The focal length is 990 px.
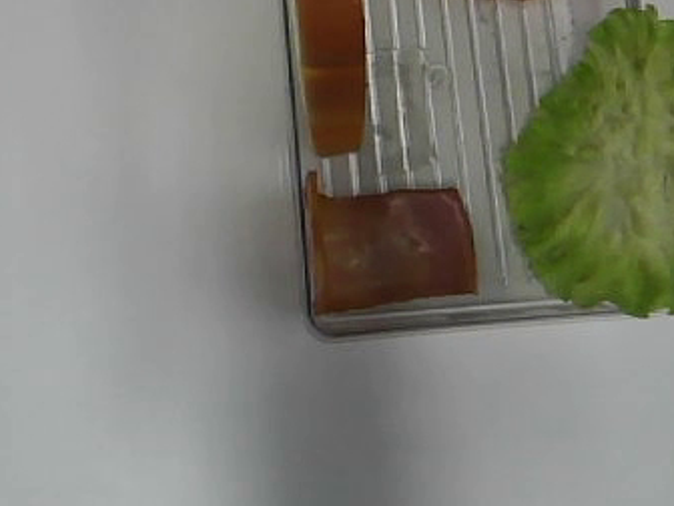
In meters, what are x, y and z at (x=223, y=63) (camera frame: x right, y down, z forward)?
(-0.046, -0.076, 0.393)

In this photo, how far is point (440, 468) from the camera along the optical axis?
387 millimetres

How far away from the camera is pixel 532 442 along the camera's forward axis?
15.43 inches

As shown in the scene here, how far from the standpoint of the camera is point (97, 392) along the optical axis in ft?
1.23

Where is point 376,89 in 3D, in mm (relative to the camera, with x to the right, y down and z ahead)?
(16, -66, 398)

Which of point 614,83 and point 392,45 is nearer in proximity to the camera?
point 614,83

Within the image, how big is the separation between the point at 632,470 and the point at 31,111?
0.888ft

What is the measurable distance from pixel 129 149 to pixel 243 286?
0.07 m

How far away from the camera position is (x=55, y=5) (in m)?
0.39

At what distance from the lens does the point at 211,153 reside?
38.8 cm

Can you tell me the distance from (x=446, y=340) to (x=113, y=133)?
153 millimetres

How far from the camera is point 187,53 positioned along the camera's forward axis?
1.283 ft

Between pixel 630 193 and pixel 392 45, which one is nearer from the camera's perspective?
pixel 630 193

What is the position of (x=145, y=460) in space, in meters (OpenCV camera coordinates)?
(-0.071, 0.076, 0.374)

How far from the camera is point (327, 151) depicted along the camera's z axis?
0.35 metres

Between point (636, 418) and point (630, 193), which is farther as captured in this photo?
point (636, 418)

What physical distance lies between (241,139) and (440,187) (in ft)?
0.27

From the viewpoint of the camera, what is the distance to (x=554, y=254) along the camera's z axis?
38.1 centimetres

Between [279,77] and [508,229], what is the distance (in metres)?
0.11

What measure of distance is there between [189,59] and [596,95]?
0.528 feet

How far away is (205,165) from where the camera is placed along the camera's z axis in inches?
15.25
